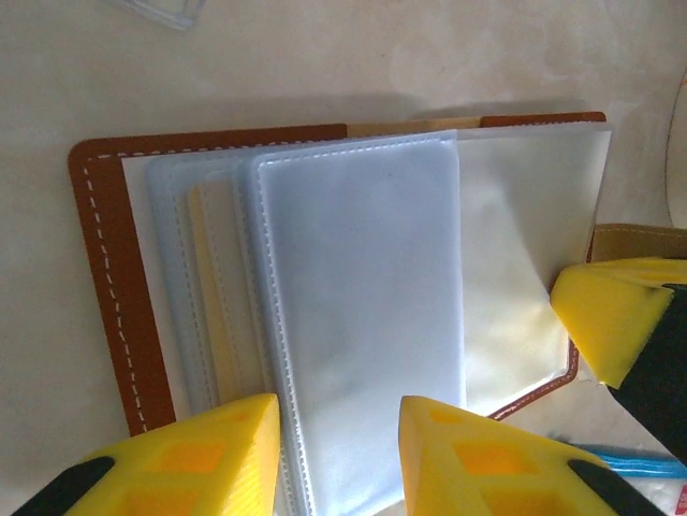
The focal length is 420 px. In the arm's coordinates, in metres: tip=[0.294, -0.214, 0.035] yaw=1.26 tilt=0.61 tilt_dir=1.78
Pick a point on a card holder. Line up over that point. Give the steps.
Card holder: pixel (113, 280)
Spot straight below the gripper: (329, 406)
Error right in the picture ~ -0.041 m
Error up in the picture ~ 0.031 m
Picture right, in the arm's axes = (cos(yaw), sin(yaw)) = (cos(1.26), sin(1.26)) = (0.306, 0.952)
Picture up, in the arm's axes = (-sin(yaw), cos(yaw)) = (-0.952, 0.306)
Move = error right * picture right + error up * picture up = -0.041 * (0.306, 0.952) + 0.031 * (-0.952, 0.306) = (-0.042, -0.030) m
Target = tip + move = (0.294, -0.214) + (-0.042, -0.030) = (0.252, -0.244) m
Distance to move = sqrt((-0.042)**2 + (-0.030)**2) = 0.052 m
Already lined up (within 0.02 m)? 0.052 >= 0.02, so no
